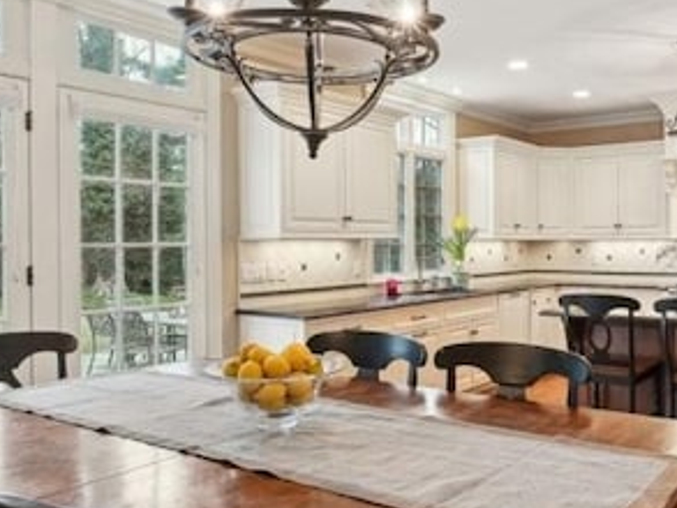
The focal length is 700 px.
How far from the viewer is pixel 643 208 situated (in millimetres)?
6570

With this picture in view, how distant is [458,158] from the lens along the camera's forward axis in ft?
21.6

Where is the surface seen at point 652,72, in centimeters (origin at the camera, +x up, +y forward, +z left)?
(146, 525, -252)

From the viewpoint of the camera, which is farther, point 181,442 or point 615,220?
point 615,220

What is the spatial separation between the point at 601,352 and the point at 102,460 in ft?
10.2

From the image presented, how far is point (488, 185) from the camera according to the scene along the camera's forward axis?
650 cm

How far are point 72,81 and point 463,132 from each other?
391cm

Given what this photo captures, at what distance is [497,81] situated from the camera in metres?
5.71

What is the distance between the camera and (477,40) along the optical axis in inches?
179

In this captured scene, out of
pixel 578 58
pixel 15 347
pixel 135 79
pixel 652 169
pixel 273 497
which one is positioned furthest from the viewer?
pixel 652 169

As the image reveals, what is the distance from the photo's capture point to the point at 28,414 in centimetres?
226

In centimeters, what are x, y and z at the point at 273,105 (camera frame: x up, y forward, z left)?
(93, 445, 37)

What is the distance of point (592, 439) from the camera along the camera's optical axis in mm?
1721

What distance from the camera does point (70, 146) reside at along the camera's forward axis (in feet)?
12.3

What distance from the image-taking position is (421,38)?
5.68 feet

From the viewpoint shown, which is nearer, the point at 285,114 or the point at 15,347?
the point at 15,347

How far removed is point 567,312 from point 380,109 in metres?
2.10

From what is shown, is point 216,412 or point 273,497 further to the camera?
point 216,412

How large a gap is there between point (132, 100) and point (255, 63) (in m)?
0.83

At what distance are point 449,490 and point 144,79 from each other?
10.9ft

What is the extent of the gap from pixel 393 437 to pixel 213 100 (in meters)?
3.07

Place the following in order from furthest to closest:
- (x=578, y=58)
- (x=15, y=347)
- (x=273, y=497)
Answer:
(x=578, y=58)
(x=15, y=347)
(x=273, y=497)

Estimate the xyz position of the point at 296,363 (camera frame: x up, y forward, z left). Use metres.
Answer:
(-0.28, 1.84, 0.10)
